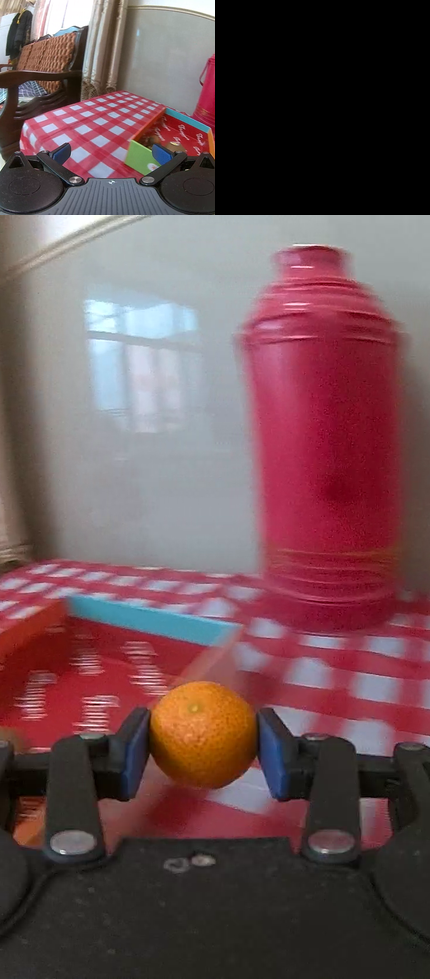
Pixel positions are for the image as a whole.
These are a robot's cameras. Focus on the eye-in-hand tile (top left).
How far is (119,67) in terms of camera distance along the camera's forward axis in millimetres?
732

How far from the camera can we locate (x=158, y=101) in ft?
2.04

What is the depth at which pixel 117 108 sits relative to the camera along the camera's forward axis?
0.45 meters

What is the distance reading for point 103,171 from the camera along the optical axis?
19.2cm

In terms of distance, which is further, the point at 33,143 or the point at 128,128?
the point at 128,128

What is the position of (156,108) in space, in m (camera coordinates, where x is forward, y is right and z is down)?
(0.510, 0.212, 0.004)

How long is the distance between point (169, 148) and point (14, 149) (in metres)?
0.73

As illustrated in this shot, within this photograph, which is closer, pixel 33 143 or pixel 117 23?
pixel 33 143

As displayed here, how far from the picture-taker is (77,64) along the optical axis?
753 millimetres

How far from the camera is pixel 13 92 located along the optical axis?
1.529ft

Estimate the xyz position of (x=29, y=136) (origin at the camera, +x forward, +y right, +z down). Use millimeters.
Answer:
(253, -192, 67)

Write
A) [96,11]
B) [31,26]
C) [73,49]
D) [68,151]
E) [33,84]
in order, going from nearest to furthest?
[68,151], [96,11], [73,49], [33,84], [31,26]

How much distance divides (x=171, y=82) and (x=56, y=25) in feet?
4.88

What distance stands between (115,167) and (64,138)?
12.6cm

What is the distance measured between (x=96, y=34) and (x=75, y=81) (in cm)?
31.5

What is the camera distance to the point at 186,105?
52.8 cm

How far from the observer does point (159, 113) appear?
30.8 centimetres
